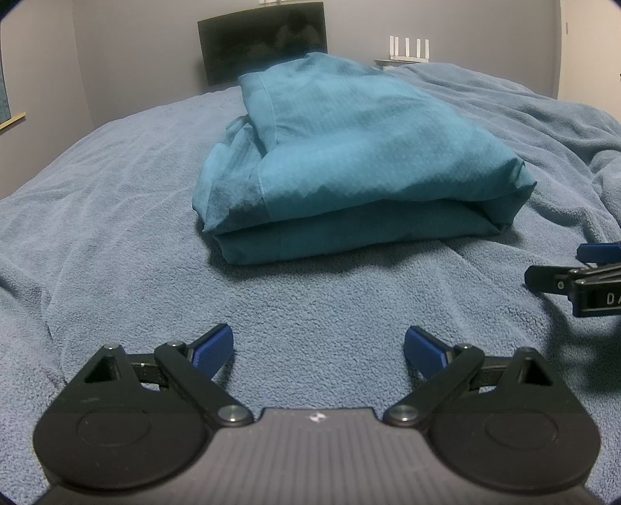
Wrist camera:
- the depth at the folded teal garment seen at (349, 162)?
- ~16.7 centimetres
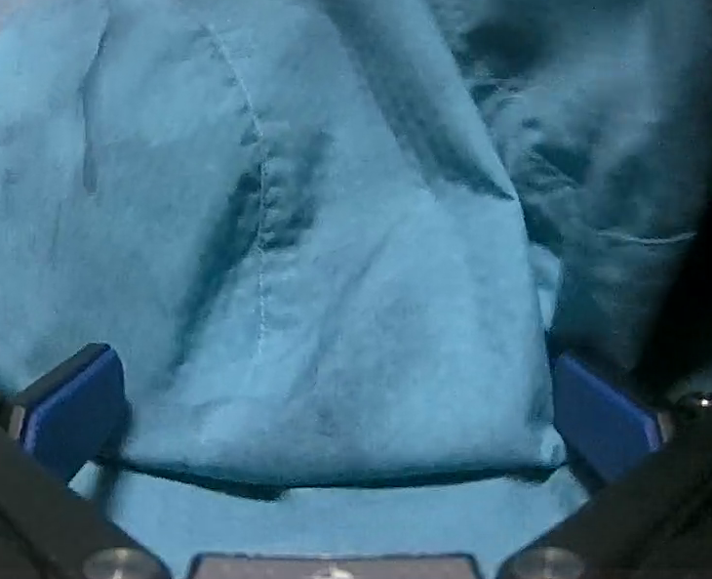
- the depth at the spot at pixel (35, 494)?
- ~7.7 centimetres
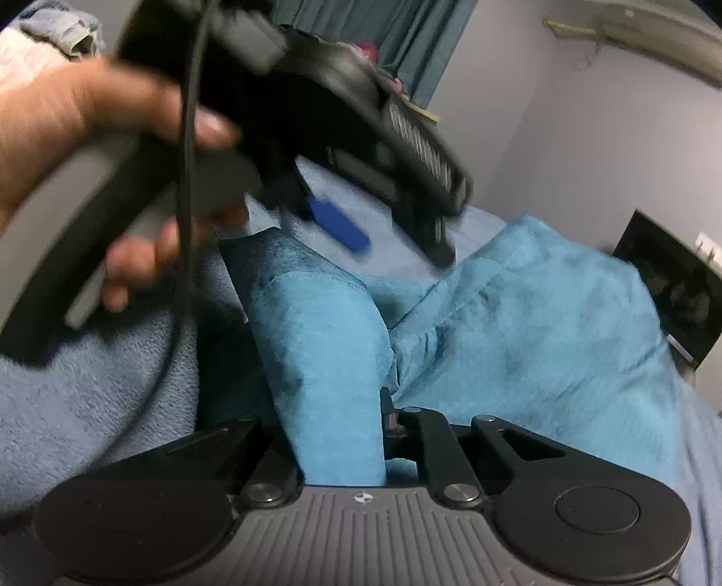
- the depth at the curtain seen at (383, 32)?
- ~155.9 centimetres
